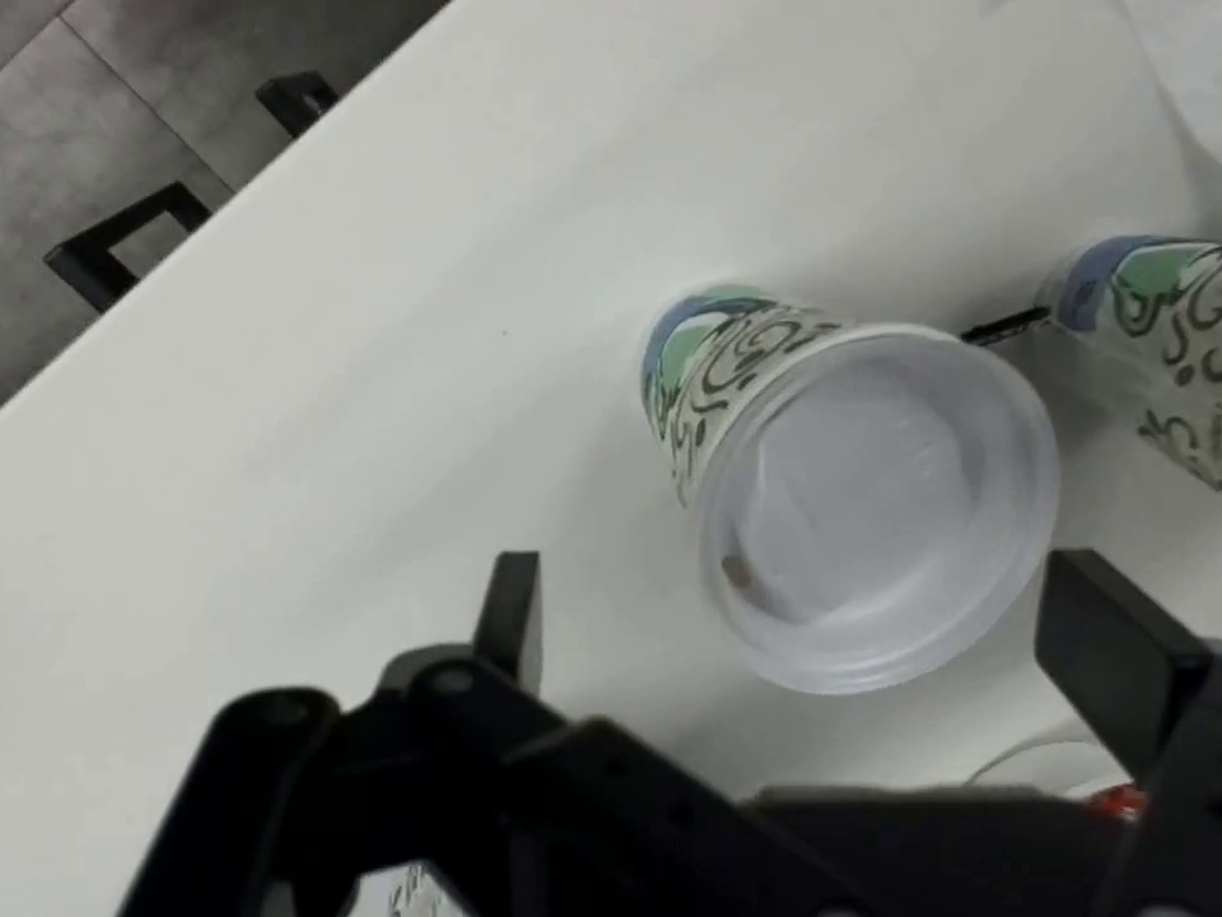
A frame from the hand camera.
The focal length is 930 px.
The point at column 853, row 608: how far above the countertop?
5 inches
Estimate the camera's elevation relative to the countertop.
12 inches
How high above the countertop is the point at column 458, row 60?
0 inches
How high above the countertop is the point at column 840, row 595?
5 inches
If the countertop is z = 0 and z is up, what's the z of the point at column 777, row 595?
5 inches
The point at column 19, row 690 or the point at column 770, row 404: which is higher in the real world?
The point at column 770, row 404
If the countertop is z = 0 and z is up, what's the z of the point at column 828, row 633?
5 inches
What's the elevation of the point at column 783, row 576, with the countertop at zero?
5 inches
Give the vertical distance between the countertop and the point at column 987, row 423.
5 inches
